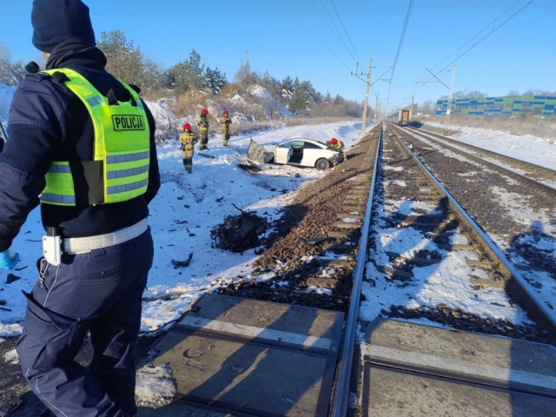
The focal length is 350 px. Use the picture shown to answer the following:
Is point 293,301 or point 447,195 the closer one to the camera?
point 293,301

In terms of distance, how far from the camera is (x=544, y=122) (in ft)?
136

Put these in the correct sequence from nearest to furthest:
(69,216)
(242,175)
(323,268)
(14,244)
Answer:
(69,216) → (323,268) → (14,244) → (242,175)

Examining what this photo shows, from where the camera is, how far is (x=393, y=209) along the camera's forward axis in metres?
7.41

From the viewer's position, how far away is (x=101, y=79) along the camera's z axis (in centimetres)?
166

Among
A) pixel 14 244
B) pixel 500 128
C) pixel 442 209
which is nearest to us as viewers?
pixel 14 244

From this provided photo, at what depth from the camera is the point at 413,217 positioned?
679cm

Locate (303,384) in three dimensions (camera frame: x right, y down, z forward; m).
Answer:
(0.18, 1.26, 2.47)

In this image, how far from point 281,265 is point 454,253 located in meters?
2.56

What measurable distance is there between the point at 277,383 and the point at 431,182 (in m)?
8.93

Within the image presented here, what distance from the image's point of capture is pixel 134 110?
1743mm

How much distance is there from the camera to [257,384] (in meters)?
2.49

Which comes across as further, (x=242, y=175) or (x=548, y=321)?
(x=242, y=175)

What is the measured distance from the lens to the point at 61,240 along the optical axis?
62.6 inches

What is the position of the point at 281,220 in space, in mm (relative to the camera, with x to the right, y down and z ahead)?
(81, 242, 7121)

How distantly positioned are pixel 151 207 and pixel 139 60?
32.9 meters

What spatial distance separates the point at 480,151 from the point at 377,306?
19366 mm

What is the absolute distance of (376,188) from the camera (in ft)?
31.4

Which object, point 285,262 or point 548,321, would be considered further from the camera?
point 285,262

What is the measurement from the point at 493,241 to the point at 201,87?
45277mm

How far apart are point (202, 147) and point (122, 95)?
13.4 metres

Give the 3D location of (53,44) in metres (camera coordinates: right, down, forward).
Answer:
(-1.06, -0.77, 1.62)

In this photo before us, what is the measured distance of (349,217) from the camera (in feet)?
22.2
